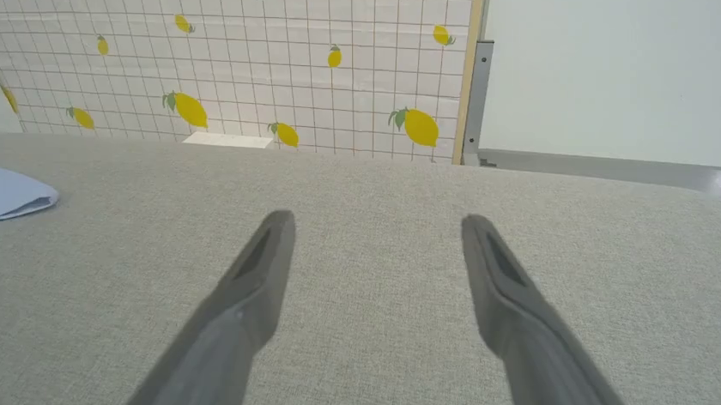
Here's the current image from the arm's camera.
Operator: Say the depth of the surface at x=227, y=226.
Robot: ~38.0 centimetres
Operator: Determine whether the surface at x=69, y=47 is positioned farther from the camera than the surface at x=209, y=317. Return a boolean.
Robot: True
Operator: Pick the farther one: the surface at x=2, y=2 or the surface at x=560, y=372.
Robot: The surface at x=2, y=2
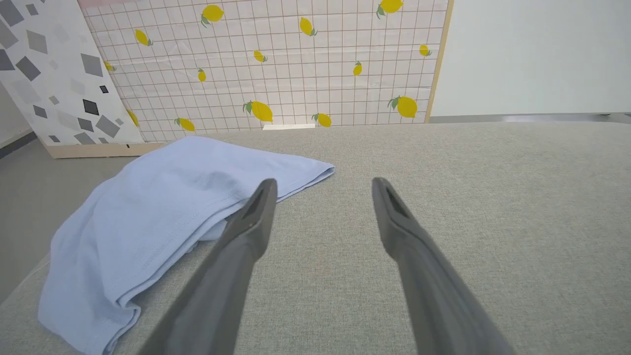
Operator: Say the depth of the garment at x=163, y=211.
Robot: ~24.0 centimetres
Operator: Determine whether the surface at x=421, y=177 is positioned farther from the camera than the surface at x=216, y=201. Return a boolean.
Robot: True
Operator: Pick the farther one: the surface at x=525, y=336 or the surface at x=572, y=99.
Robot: The surface at x=572, y=99
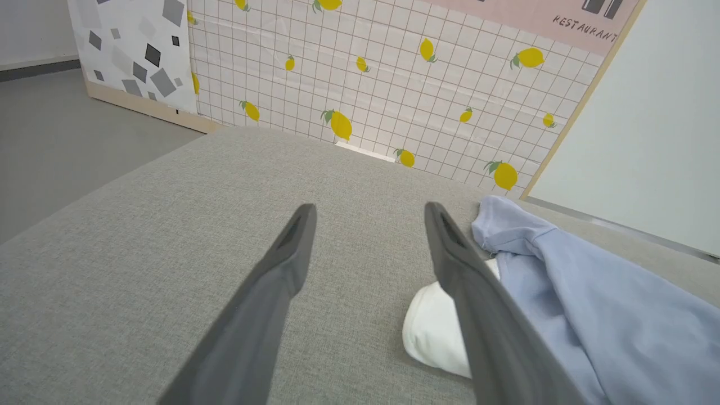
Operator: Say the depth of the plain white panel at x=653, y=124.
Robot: ~88.0 centimetres
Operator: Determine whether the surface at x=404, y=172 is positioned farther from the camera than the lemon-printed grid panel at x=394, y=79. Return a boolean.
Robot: False
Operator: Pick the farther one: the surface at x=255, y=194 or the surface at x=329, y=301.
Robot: The surface at x=255, y=194
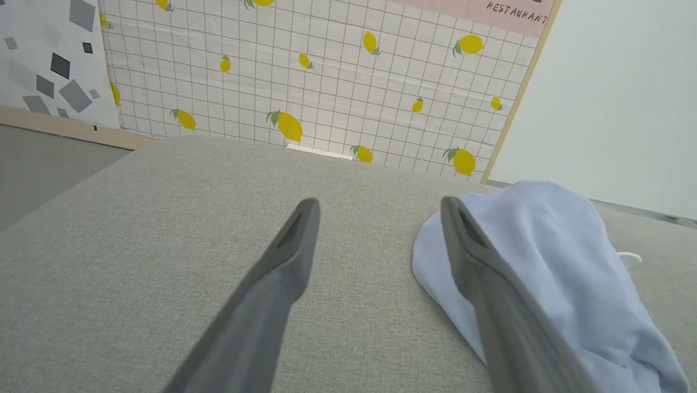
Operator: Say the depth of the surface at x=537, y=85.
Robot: ~101.1 centimetres
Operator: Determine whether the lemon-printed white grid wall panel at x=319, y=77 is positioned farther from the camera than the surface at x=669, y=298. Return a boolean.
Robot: True
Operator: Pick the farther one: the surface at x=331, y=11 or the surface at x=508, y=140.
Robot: The surface at x=508, y=140
